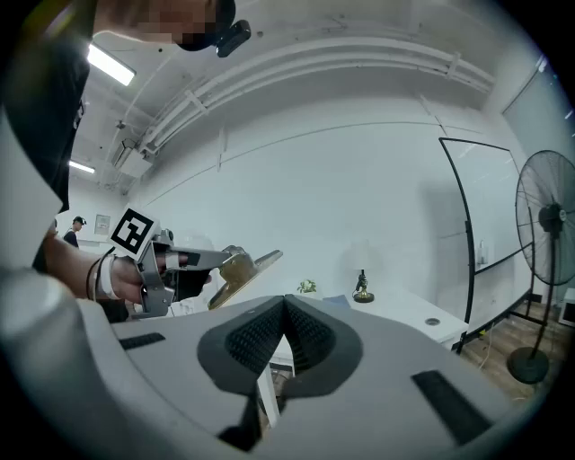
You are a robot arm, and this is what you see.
(1) Please report the distance between the lens and the point at (245, 207).
(a) 125 cm
(b) 223 cm
(c) 397 cm
(d) 706 cm
Solution: (a)
(2) From where this photo was taken, how far away is the point at (369, 119)?
(a) 197 cm
(b) 49 cm
(c) 25 cm
(d) 98 cm
Solution: (d)
(3) Which object, the point at (199, 218) or the table at (404, 305), has more distance to the camera?
(a) the table at (404, 305)
(b) the point at (199, 218)
Solution: (b)
